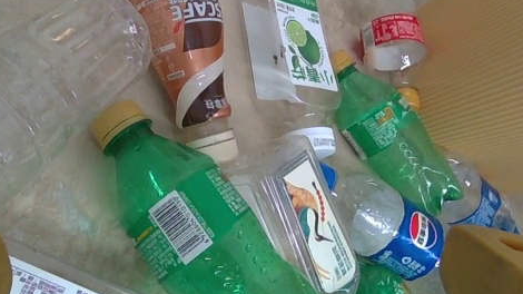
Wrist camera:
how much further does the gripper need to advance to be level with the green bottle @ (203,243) Roughly 8.2 cm.
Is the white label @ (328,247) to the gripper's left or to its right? Right.
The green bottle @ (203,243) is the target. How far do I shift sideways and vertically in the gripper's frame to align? Left: 0.8 cm, then down: 8.2 cm.
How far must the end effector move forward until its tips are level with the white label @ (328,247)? Roughly 11.7 cm.
